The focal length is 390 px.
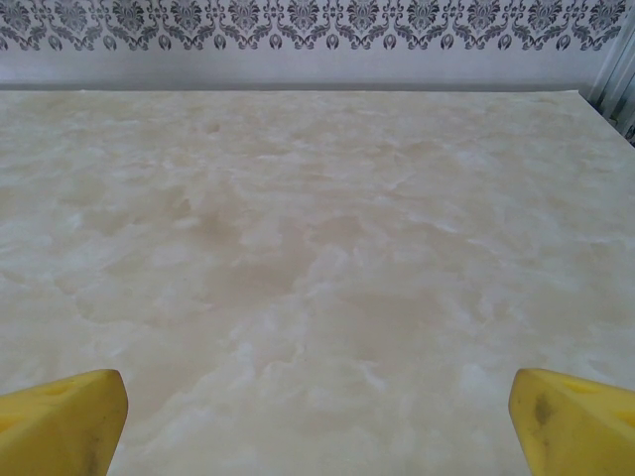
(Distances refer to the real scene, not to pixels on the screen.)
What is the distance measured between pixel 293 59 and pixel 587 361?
1.249ft

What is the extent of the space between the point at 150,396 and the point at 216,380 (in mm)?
31

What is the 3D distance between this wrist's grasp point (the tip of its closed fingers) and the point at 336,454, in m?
0.090

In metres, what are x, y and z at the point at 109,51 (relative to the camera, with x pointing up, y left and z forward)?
(0.207, 0.226, 0.419)

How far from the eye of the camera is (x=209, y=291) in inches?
8.94

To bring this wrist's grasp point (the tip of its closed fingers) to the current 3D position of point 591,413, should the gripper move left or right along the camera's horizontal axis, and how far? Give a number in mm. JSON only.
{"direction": "right", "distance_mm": 48}

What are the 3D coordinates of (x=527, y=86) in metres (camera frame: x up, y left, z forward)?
(0.172, -0.231, 0.426)

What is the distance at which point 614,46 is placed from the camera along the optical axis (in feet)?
1.316

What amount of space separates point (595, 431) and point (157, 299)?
8.24 inches

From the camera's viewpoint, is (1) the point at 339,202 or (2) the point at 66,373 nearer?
(2) the point at 66,373

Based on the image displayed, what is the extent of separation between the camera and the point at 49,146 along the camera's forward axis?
0.343 meters

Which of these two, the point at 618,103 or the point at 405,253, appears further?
the point at 618,103

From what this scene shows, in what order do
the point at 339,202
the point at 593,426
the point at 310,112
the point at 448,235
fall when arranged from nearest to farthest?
the point at 593,426 < the point at 448,235 < the point at 339,202 < the point at 310,112

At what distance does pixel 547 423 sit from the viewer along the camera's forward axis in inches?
3.18

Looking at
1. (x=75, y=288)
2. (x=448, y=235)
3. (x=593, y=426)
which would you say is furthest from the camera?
(x=448, y=235)

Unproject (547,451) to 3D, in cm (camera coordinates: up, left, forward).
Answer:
(-4.4, -4.8, 8.1)

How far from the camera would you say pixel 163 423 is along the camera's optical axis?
0.173 metres

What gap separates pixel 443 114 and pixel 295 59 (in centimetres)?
17.0

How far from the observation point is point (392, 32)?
40.1 cm

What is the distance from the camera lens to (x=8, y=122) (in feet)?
1.229

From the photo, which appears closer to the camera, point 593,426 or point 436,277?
point 593,426

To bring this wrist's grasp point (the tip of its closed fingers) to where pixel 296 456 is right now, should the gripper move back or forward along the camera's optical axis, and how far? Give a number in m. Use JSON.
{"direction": "forward", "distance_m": 0.070}

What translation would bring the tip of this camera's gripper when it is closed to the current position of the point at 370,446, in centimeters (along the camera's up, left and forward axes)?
(-5.2, -2.2, 7.3)

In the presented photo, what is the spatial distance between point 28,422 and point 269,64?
1.392 feet

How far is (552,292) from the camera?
22.4cm

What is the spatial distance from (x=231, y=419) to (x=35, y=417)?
11.8cm

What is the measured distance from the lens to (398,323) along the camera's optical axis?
0.689 feet
